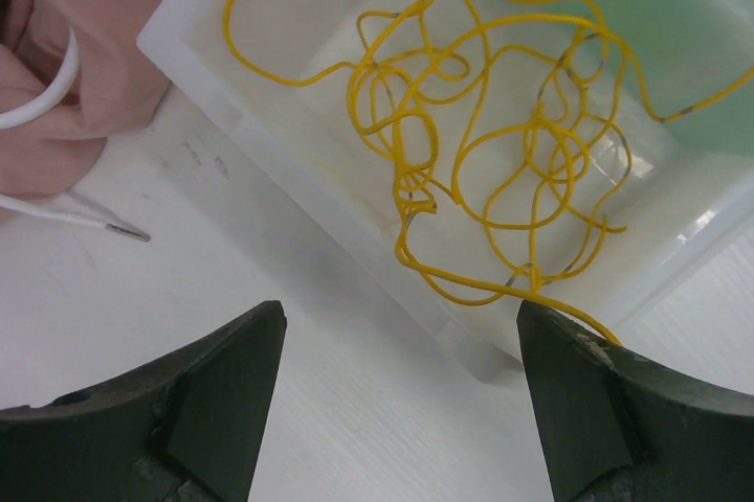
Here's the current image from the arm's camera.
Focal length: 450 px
(1) Which way should the camera turn, right or left, for the white drawstring at 24,114 to leave the frame before whatever is at the centre of the current view does?
Solution: right
(2) Judging by the camera image, is 'the gripper is not to the right of the white drawstring at 24,114' false or true?
Solution: false
